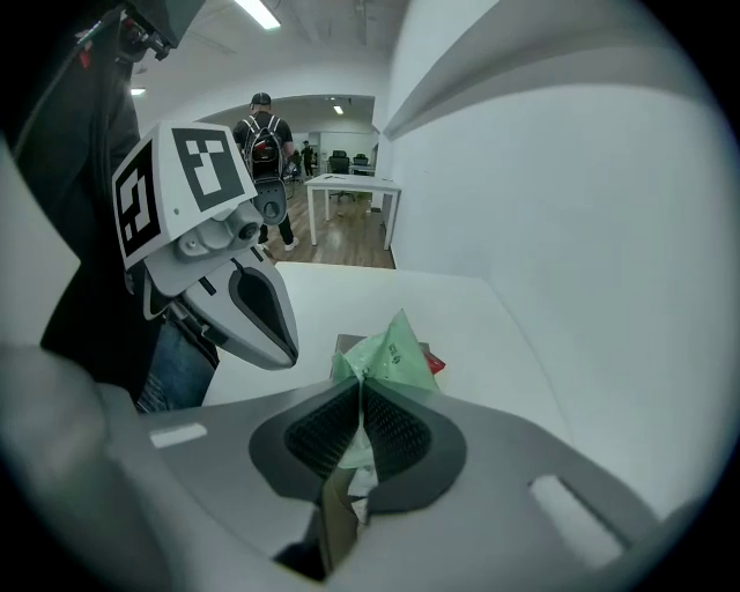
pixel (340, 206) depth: 138.2 inches
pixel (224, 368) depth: 8.6 inches
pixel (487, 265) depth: 18.6 inches
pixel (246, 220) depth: 4.1 inches
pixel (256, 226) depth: 4.6 inches
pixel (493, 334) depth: 12.4 inches
